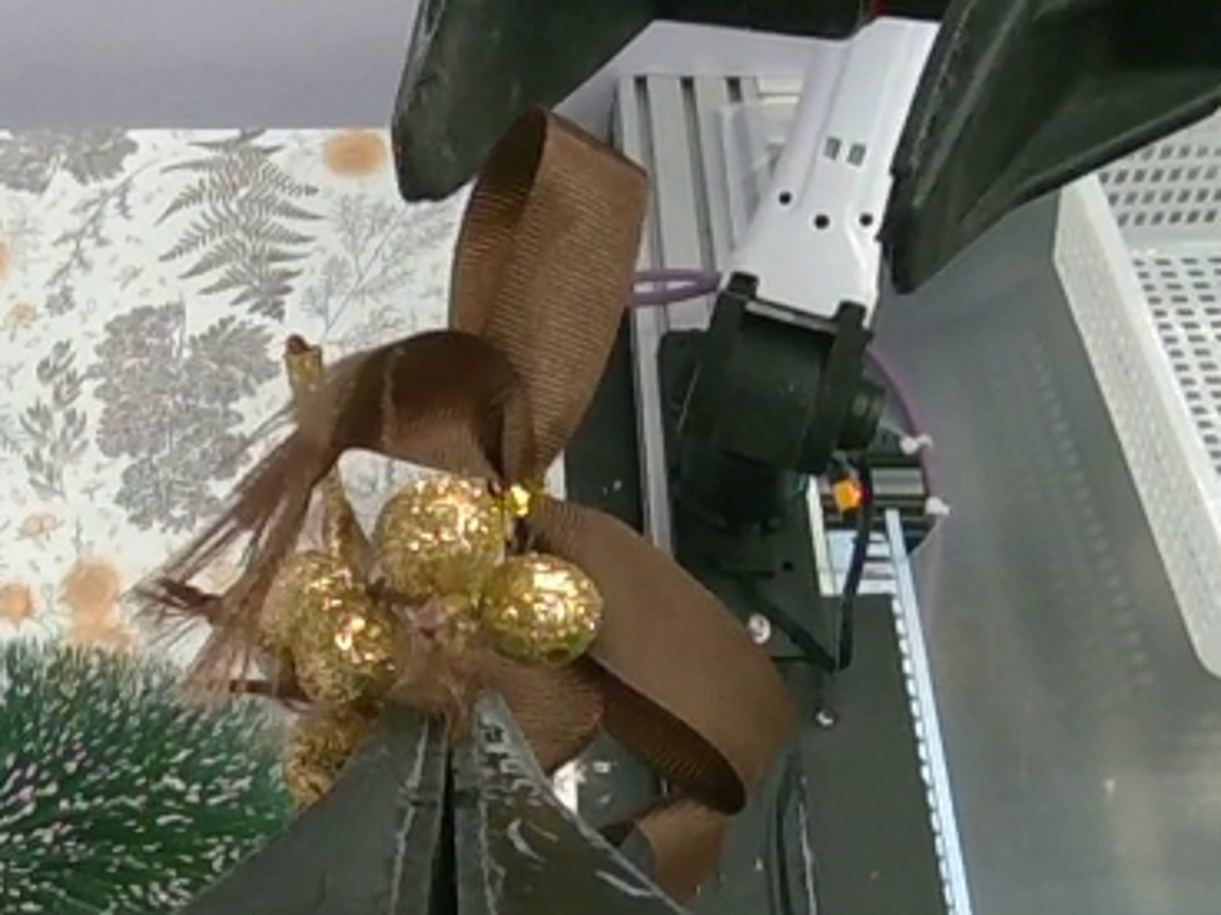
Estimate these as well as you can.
**Question:** How far away does the gold glitter ball at pixel (350, 641) sit from the point where this was shot? Reply in plain English.
**Answer:** Depth: 13.2 cm.

**Question:** Planning a pinch grasp on the gold glitter ball at pixel (350, 641): how wide is it? Reply in plain English.
**Answer:** It's about 1.2 cm across.

